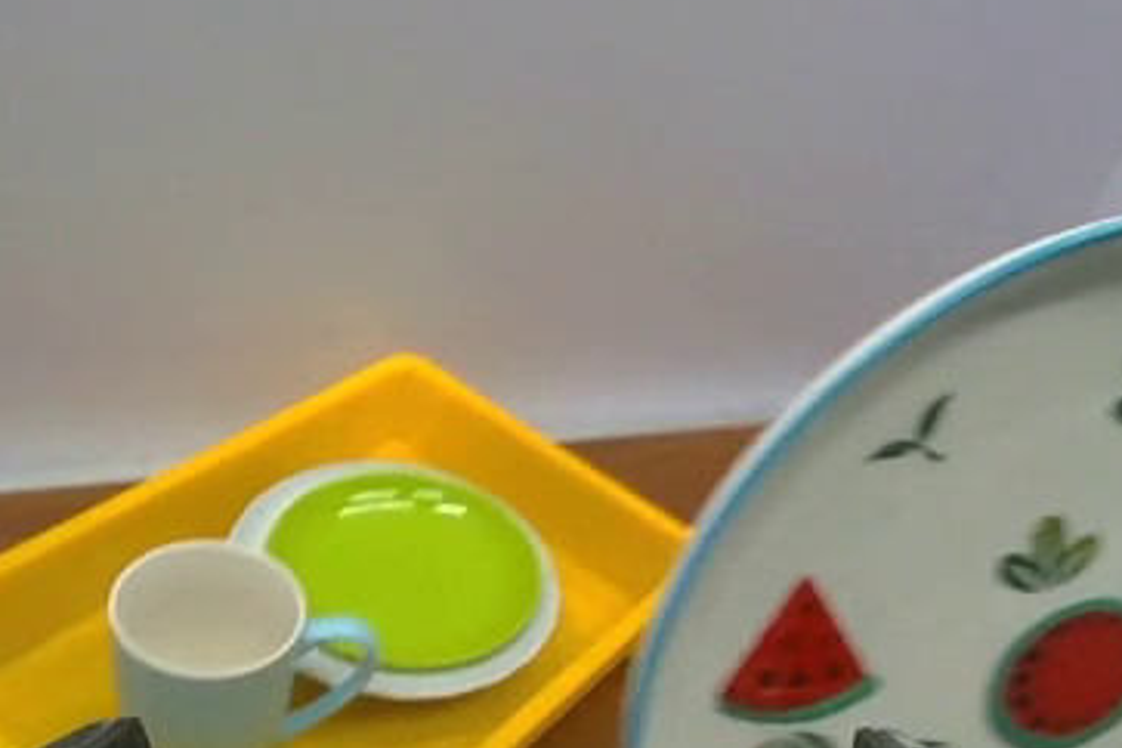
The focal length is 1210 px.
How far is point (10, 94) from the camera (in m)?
0.578
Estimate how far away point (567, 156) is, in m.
0.733
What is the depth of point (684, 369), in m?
0.904
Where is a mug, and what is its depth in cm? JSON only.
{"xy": [208, 613], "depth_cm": 55.4}
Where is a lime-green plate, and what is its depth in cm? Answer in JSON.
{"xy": [406, 551], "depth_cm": 67.7}
